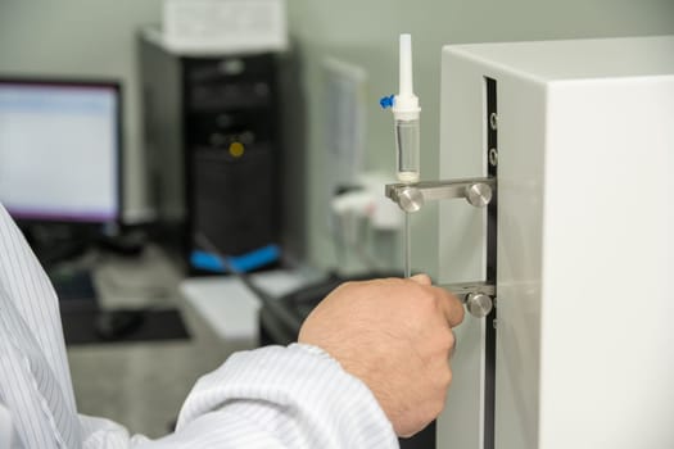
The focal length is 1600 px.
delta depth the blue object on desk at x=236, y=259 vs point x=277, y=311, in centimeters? 79 cm
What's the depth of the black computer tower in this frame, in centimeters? 290 cm
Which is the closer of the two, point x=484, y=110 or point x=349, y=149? Point x=484, y=110
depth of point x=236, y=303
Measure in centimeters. 286 cm
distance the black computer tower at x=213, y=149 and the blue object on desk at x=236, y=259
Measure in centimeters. 22 cm
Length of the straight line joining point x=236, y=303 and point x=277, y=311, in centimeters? 68 cm
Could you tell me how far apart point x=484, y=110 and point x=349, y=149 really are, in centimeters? 119 cm
